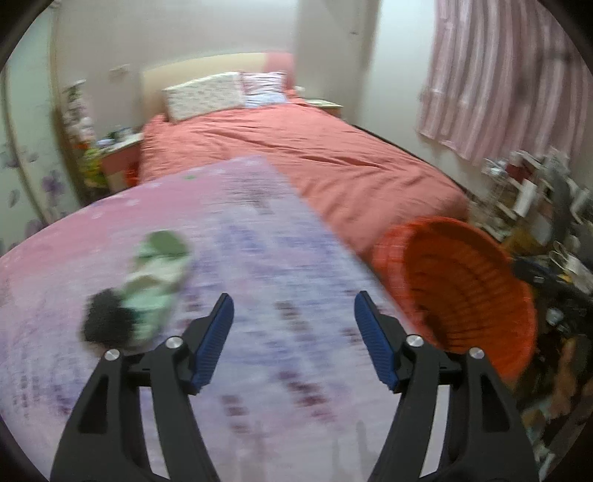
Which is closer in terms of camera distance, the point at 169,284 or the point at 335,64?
the point at 169,284

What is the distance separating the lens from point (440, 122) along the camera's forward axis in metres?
1.743

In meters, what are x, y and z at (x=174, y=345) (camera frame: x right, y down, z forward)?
(-0.042, 0.036, 0.066)

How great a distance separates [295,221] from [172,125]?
170.3 centimetres

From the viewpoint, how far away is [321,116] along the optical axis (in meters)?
1.564

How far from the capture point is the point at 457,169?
6.062ft

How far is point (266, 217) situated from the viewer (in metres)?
0.287

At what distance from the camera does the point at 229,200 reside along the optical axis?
0.310 metres

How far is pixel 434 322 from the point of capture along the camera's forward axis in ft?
1.390

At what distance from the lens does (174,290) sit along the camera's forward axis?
19.7 centimetres

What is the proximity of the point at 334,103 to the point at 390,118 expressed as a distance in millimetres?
712

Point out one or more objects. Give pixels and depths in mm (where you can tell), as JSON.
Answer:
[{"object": "green sock", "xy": [156, 274]}, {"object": "counter", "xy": [259, 230], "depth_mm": 269}]

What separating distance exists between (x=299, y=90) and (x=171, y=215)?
232.1 centimetres

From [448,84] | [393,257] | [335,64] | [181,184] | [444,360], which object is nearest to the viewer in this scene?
[444,360]

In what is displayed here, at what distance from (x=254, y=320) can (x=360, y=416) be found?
121 millimetres

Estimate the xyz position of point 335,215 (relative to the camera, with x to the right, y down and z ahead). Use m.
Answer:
(0.125, -0.084, 0.693)

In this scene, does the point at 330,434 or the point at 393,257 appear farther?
the point at 393,257

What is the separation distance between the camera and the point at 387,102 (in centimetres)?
223.4
